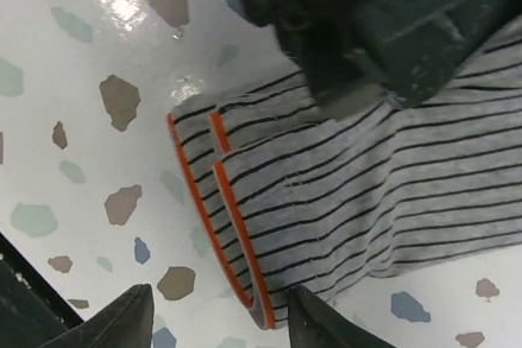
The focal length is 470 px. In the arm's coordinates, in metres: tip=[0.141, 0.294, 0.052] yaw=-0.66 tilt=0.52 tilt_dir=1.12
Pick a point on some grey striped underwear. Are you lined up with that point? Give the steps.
Grey striped underwear: at (320, 203)
Going straight down, the gripper lands at: (232, 243)
Gap right in the image ≈ 0.032 m
Gap up in the image ≈ 0.026 m
Image right, in the arm's axes = (cos(yaw), sin(yaw)) = (cos(-0.66), sin(-0.66)) = (0.790, -0.613)
Image up, in the arm's axes = (-sin(yaw), cos(yaw)) = (0.613, 0.790)
Move = gap right * image right + gap up * image up = 0.032 * (0.790, -0.613) + 0.026 * (0.613, 0.790) = (0.041, 0.001) m
Target = tip + move = (0.141, 0.294) + (0.041, 0.001) = (0.182, 0.295) m
Length of the move = sqrt(0.041^2 + 0.001^2) = 0.041 m
Lined up (within 0.02 m)? 0.041 >= 0.02, so no
